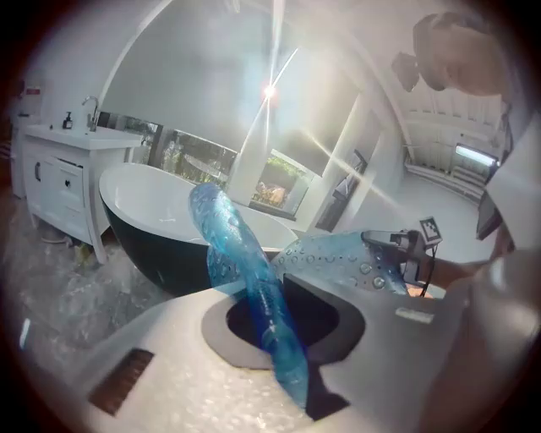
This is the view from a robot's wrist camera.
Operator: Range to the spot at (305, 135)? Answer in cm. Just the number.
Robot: 123.9
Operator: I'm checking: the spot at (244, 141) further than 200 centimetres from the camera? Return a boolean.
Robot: False
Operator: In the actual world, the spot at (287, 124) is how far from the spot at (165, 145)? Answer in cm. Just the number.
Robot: 122.1
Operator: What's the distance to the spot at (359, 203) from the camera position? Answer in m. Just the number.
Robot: 1.840
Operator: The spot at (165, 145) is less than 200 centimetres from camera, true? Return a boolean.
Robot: True
